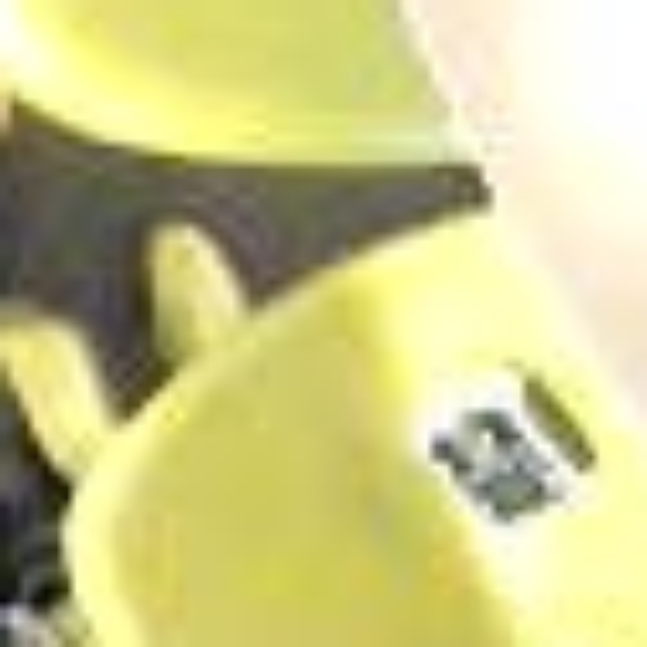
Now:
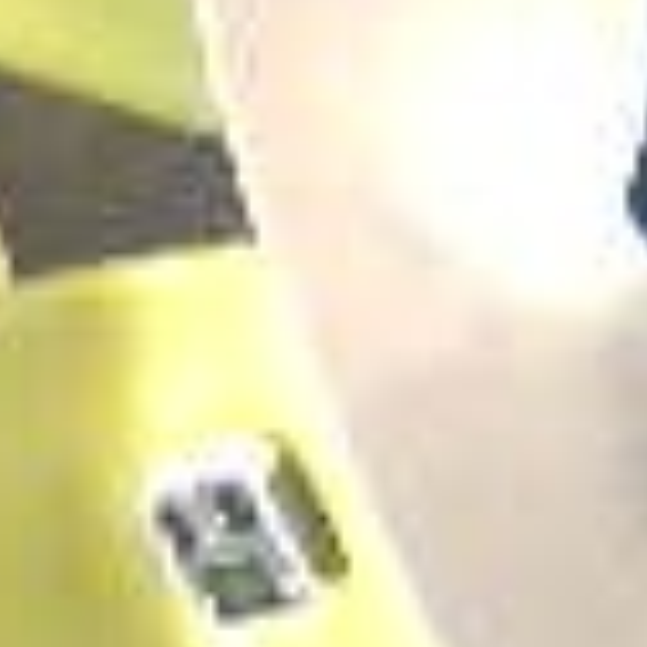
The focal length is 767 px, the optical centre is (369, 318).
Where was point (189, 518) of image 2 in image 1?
[460, 446]
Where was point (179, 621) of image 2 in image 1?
[467, 531]
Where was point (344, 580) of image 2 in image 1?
[595, 469]
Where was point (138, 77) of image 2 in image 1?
[389, 139]
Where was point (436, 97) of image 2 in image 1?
[635, 191]
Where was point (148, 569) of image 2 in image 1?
[436, 494]
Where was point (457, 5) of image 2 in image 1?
[636, 144]
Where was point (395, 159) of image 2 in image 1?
[620, 223]
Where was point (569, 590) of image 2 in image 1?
out of view
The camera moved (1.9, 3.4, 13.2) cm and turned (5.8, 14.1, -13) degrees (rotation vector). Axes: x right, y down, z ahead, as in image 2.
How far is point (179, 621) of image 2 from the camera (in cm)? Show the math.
Same point in image 1: (467, 531)
Lens distortion: too large to triangulate
Depth by eye: about 67.4 cm
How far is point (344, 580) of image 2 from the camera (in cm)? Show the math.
Same point in image 1: (595, 469)
Lens distortion: too large to triangulate
Depth by eye: about 58.5 cm
